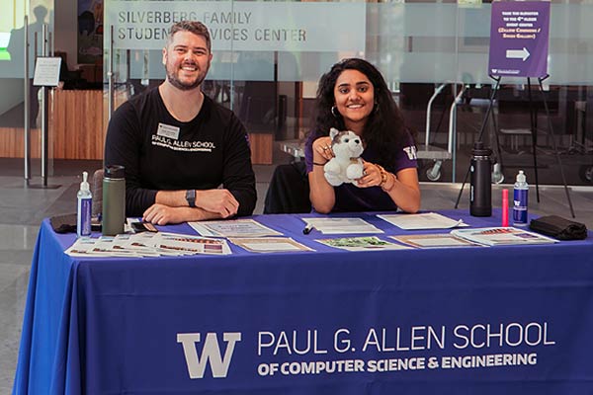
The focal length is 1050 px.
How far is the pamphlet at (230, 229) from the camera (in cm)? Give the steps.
Endpoints: (188, 222), (282, 235)
Actual span ≈ 28.4 cm
Span in the image = √((282 − 188)² + (235 − 222)²) = 95 px
Depth = focal length × actual span ÷ span in the image = 1050 × 28.4 ÷ 95 = 313.9 cm
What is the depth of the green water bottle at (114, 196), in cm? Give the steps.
Endpoints: (113, 165), (113, 235)
Actual span ≈ 19.5 cm
Span in the image = 235 − 165 = 70 px
Depth = focal length × actual span ÷ span in the image = 1050 × 19.5 ÷ 70 = 292.5 cm
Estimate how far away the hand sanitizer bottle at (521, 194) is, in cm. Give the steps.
Endpoints: (521, 170), (520, 225)
Actual span ≈ 17.3 cm
Span in the image = √((521 − 520)² + (225 − 170)²) = 55 px
Depth = focal length × actual span ÷ span in the image = 1050 × 17.3 ÷ 55 = 330.3 cm
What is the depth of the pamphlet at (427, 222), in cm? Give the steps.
Endpoints: (376, 215), (467, 225)
Actual span ≈ 28.9 cm
Span in the image = √((467 − 376)² + (225 − 215)²) = 92 px
Depth = focal length × actual span ÷ span in the image = 1050 × 28.9 ÷ 92 = 329.8 cm
